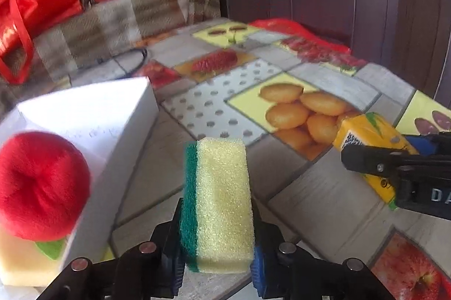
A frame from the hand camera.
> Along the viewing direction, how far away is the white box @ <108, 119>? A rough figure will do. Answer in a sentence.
The camera sees the white box @ <108, 119> at a depth of 24 cm.
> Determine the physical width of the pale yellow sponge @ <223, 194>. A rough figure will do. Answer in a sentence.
The real-world width of the pale yellow sponge @ <223, 194> is close to 2 cm.
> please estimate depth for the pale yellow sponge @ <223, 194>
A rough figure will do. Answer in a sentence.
Measured from the camera, the pale yellow sponge @ <223, 194> is 9 cm away.
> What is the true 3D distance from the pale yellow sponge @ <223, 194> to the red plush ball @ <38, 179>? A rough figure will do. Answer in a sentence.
Taking depth into account, the pale yellow sponge @ <223, 194> and the red plush ball @ <38, 179> are 10 cm apart.
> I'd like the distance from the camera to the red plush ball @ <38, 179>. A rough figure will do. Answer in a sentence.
The distance between the lens and the red plush ball @ <38, 179> is 9 cm.
